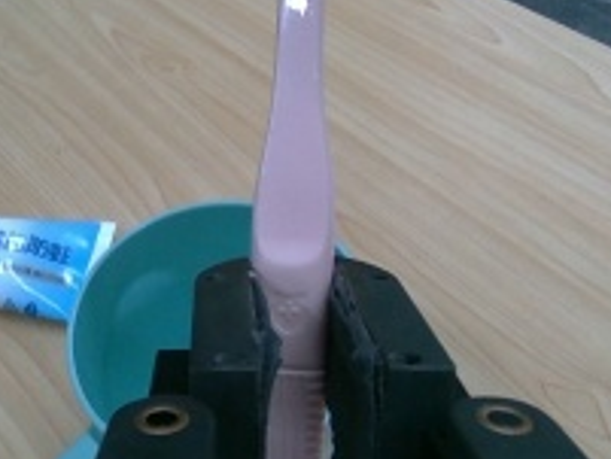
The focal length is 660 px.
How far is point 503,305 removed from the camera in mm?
306

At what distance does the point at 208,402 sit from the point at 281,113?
1.99 inches

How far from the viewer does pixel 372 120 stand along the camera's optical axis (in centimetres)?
38.4

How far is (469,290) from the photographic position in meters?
0.31

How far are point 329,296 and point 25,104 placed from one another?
35.7 centimetres

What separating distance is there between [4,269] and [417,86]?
0.25m

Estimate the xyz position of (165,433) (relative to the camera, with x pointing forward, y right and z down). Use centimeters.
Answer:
(6.6, -1.4, 2.1)

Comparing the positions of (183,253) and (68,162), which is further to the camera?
(68,162)

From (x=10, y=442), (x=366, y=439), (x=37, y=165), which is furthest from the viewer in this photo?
(x=37, y=165)

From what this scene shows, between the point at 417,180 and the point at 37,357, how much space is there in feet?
0.68

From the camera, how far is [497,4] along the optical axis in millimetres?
453

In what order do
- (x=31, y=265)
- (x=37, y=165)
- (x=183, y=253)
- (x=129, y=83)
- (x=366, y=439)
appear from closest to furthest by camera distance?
(x=366, y=439) → (x=183, y=253) → (x=31, y=265) → (x=37, y=165) → (x=129, y=83)

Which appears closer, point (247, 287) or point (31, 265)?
point (247, 287)

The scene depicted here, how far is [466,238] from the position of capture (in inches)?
13.01

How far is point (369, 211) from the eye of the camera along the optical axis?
341 millimetres

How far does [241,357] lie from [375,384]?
0.02 m

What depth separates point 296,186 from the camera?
0.326 ft

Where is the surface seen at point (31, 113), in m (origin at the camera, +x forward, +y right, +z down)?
(0.391, -0.166, -0.070)

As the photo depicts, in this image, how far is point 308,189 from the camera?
9.9 centimetres

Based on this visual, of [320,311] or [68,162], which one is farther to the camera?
[68,162]

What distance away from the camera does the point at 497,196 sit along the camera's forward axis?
0.35 m

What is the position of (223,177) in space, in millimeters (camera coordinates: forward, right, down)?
(356, -45, -27)

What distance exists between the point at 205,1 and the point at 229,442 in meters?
0.43
